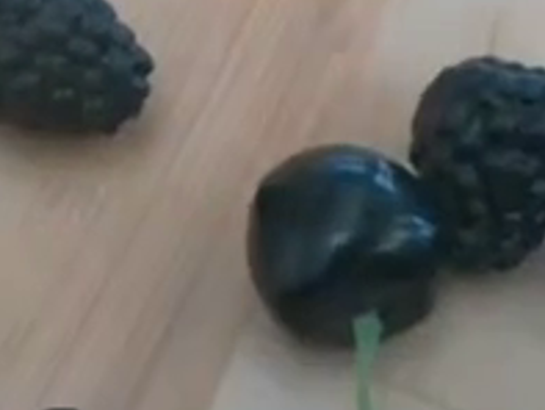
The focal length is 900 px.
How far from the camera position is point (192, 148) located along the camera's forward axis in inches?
5.02

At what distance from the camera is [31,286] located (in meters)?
0.117

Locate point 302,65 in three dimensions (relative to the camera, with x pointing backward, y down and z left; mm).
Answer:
(-135, -20, -4)

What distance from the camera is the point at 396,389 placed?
11.4cm

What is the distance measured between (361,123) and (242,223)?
0.92 inches

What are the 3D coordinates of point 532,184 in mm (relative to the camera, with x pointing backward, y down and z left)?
(-114, -2, -32)

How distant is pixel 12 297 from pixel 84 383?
15mm

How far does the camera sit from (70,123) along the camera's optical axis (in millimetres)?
120

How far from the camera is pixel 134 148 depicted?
0.127 metres

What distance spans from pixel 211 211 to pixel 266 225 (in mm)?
20

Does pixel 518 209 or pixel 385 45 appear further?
pixel 385 45

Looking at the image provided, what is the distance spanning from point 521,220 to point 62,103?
2.39 inches

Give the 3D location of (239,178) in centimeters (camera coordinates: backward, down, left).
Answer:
(-12.6, -0.3, 0.5)

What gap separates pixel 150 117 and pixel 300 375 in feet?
0.141

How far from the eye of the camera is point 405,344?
117 millimetres

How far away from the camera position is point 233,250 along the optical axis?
0.121 m

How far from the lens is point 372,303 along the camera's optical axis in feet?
0.344

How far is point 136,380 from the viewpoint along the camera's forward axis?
0.113m

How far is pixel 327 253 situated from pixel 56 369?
3.9cm
